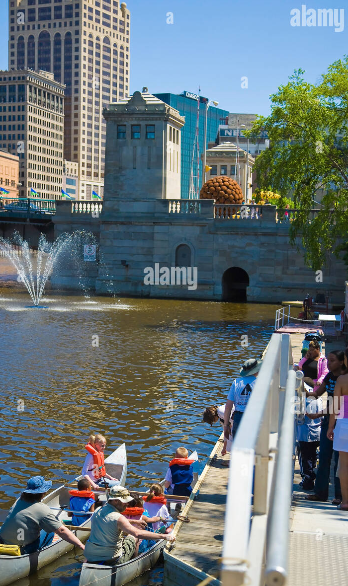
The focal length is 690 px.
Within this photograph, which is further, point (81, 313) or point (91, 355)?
point (81, 313)

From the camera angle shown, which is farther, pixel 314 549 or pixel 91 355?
pixel 91 355

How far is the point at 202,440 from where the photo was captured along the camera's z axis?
52.1ft

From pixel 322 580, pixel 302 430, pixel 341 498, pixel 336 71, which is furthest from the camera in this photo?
pixel 336 71

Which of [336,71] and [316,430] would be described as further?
[336,71]

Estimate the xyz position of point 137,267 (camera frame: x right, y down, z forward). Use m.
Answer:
(-2.55, -1.81, 48.88)

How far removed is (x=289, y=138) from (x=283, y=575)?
32.9 metres

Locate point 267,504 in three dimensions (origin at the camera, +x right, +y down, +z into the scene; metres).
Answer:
(0.48, 1.08, 3.52)

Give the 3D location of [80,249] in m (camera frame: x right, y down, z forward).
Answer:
(-6.90, -3.20, 50.84)

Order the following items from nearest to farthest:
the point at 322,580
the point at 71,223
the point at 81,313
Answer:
1. the point at 322,580
2. the point at 81,313
3. the point at 71,223

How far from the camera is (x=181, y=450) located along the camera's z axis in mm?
11576

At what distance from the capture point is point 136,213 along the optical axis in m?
48.8

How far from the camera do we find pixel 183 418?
1747 centimetres

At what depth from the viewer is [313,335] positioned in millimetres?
11185

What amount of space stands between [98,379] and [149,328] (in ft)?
37.8

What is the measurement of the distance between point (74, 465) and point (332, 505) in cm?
710

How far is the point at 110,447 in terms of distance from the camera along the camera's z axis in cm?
1487

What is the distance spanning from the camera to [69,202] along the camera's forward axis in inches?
2014

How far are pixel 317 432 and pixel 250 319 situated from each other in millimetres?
27888

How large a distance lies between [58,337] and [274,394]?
25.7 m

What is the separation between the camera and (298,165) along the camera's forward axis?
107ft

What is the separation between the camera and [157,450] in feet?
49.0

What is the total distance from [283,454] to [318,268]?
31583 mm
